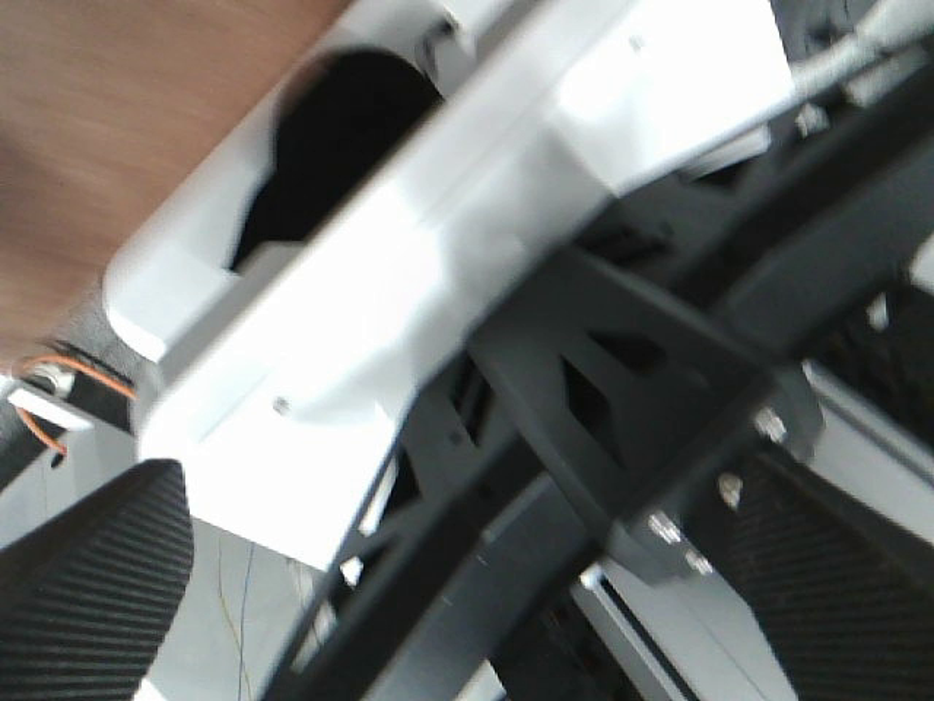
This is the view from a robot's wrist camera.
do i go right to grab the towel at <132, 130>?
(A) Yes
(B) No

B

In the hand cam, gripper up or down to aim squarely at the towel at <132, 130>?
(A) up
(B) down

A

how much further does the gripper need to advance to be level with the towel at <132, 130>
(A) 4.9 cm
(B) 2.4 cm
(C) 9.9 cm

A

